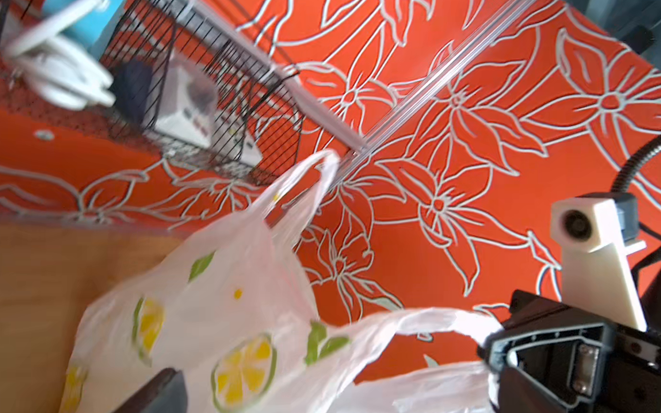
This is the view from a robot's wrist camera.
Estimate depth: the surface at (293, 65). Write numbers in words. Answer: Twenty-two inches.
How far back from the lens is the surface at (519, 192)? Write numbers in words. Answer: Twenty-seven inches.
how far apart the surface at (293, 65) and the surface at (452, 244)
Write numbers in words. Answer: Twenty inches.
If I'm looking through this camera, how far away is the surface at (477, 270)? Write numbers in words. Answer: Twenty-seven inches.
Camera-to-surface at (482, 263) range? Write numbers in words. Answer: Twenty-seven inches.
which one closer to camera, the surface at (452, 244) or the surface at (11, 197)? Answer: The surface at (11, 197).
How far from the camera would you say the surface at (141, 224) is? Write numbers in words. Answer: Twenty-six inches.
Length of the straight line joining the surface at (477, 270) and the surface at (11, 197)? Write numbers in words. Answer: Thirty-two inches.
